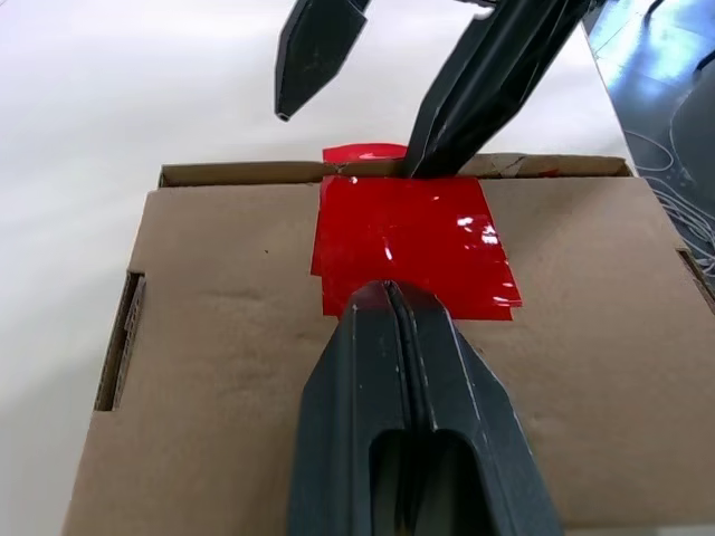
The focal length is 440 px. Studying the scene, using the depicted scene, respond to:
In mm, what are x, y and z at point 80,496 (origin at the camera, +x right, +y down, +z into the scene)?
(-49, 40, 77)

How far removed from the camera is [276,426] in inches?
3.40

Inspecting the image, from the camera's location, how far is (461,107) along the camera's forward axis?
0.389 ft

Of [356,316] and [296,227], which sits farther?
[296,227]

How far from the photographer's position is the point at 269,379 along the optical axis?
3.65 inches

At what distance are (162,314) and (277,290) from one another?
2.6cm

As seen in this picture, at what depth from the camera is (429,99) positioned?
0.407ft

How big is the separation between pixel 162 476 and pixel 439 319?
2.29 inches

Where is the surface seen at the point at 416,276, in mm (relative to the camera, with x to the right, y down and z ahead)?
(15, 2, 109)

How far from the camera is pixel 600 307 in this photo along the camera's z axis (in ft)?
0.34

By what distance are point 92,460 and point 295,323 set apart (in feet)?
0.15

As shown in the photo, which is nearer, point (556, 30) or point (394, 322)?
point (394, 322)

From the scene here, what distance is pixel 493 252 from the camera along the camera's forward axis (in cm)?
11.4

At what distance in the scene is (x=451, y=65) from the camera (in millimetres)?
118

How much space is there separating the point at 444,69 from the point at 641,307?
8.0 cm

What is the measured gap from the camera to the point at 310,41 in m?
0.14

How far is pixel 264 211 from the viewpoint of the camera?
0.388 ft

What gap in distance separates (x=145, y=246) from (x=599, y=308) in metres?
0.11

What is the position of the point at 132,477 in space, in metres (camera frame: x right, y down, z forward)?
(-0.041, 0.038, 0.079)

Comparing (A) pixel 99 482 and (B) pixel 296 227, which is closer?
(A) pixel 99 482
